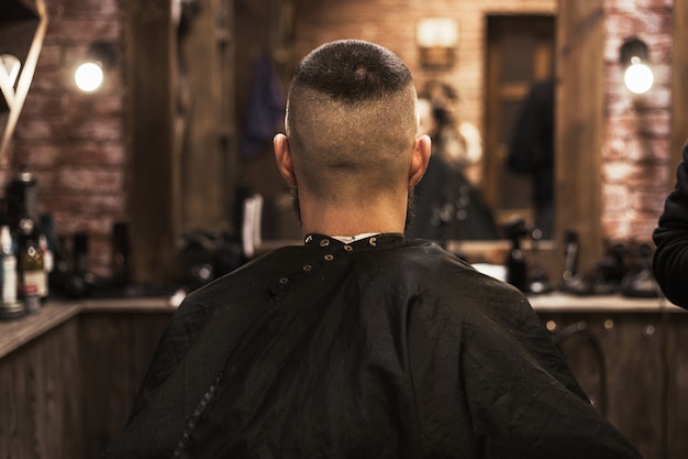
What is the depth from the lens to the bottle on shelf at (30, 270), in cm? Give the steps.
Opposite edges: (30, 218), (35, 311)
Actual size across the view ≈ 29.8 cm
Size in pixels = √((35 − 30)² + (311 − 218)²) = 93 px
Focal length ≈ 920 px
Distance from the camera = focal length × actual size / size in pixels = 920 × 29.8 / 93 = 294.8 cm
